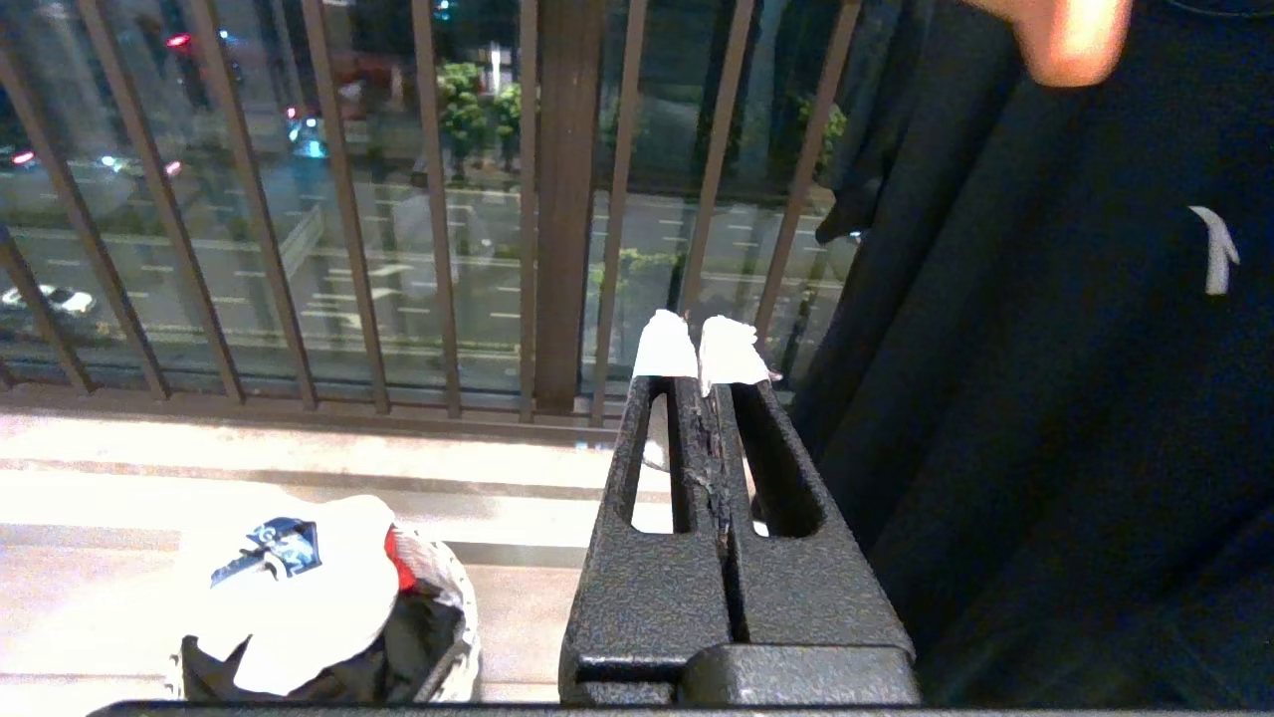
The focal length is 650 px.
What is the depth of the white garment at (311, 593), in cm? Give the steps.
Physical span ≈ 24.8 cm
Edge pixels: (192, 599), (398, 590)
Apparent span = √((398 - 192)² + (599 - 590)²) = 206 px
Distance from the camera = focal length · physical span / apparent span = 650 · 24.8 / 206 = 78.3 cm
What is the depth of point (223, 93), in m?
0.847
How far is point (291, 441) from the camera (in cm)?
112.8
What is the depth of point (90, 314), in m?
1.090
